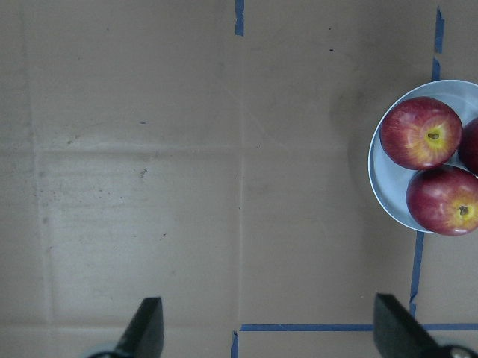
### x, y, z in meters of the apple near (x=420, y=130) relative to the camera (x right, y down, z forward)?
(0.181, -0.047, 0.352)

